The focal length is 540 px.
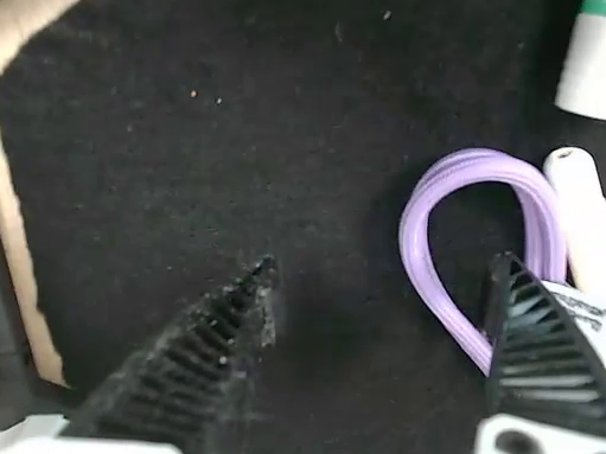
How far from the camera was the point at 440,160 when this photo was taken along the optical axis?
5.47 inches

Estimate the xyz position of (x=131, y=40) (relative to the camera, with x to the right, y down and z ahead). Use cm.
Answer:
(-4.3, -4.7, 13.5)

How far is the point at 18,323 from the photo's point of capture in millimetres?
170

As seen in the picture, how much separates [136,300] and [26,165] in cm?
4.9

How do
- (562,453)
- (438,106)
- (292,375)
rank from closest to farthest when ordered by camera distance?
(562,453)
(438,106)
(292,375)

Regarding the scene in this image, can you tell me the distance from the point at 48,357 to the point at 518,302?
14.2cm

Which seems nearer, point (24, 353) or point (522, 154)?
point (522, 154)

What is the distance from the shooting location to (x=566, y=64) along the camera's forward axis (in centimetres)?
12.6

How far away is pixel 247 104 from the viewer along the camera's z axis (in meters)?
0.14

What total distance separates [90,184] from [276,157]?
5.3cm

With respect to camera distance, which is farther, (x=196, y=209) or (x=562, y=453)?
(x=196, y=209)

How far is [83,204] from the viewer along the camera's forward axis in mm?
154

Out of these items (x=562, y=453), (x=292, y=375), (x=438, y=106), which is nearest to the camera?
(x=562, y=453)

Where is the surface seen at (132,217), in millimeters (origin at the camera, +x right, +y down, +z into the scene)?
(-48, -3, 155)

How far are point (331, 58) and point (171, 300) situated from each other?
8.6 cm

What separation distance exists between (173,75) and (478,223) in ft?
0.30

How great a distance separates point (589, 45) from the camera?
11.8 centimetres

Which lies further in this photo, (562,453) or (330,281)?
(330,281)

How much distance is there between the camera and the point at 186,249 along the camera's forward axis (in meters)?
0.16

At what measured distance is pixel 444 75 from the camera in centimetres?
13.1

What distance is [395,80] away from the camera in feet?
0.43

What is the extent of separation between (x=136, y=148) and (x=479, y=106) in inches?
3.56

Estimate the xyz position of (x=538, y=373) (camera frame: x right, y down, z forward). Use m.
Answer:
(0.040, 0.025, 0.091)
